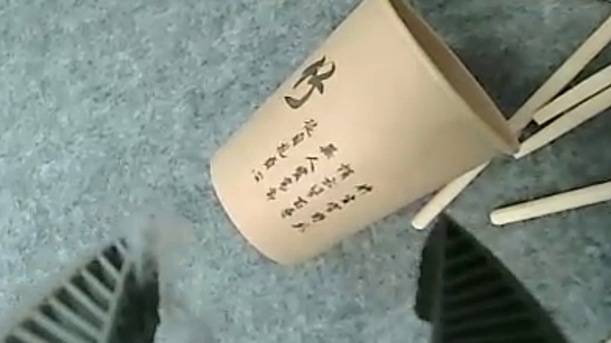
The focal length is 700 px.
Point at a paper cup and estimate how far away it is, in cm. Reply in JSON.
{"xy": [381, 117], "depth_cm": 21.4}
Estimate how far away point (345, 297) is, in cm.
27.3
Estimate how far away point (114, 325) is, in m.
0.100
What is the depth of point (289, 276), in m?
0.286
